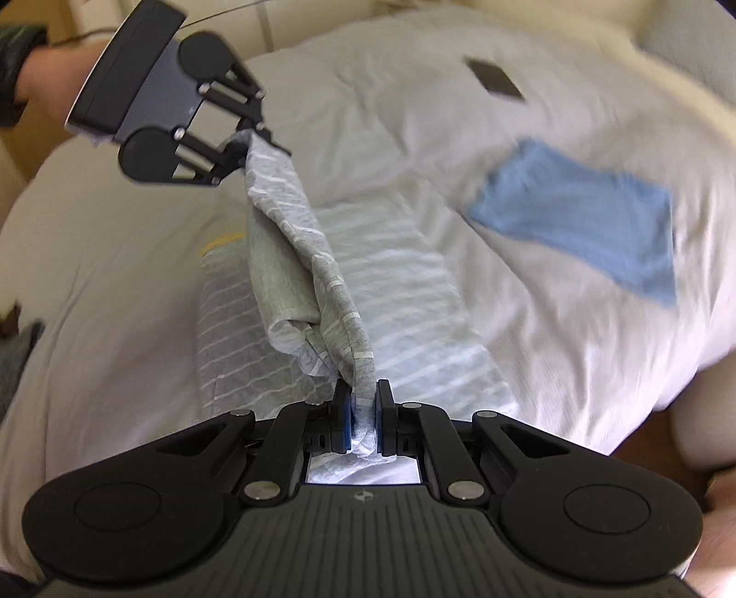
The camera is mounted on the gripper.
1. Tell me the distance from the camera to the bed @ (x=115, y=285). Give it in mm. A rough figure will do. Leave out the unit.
404
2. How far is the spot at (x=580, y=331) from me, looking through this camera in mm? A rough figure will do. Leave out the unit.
284
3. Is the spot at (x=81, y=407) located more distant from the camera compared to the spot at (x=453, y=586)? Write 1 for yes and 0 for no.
1
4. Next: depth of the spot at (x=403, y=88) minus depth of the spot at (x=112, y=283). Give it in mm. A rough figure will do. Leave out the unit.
144
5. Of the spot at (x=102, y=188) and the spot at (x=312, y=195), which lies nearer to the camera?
spot at (x=312, y=195)
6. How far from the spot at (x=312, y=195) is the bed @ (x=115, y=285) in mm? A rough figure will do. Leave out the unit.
322
